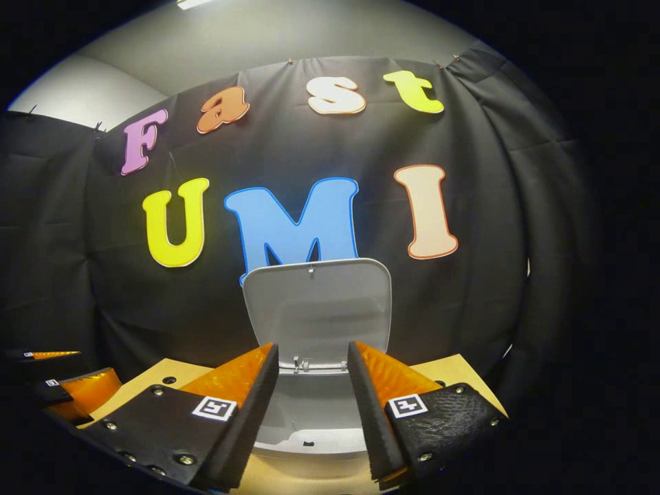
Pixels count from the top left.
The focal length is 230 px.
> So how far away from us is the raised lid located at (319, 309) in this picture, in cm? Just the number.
26
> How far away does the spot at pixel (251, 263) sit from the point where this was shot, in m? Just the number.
0.54
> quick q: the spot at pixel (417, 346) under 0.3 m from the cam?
No.
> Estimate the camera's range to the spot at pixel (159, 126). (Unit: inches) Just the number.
21
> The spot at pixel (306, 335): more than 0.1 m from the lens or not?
Yes.
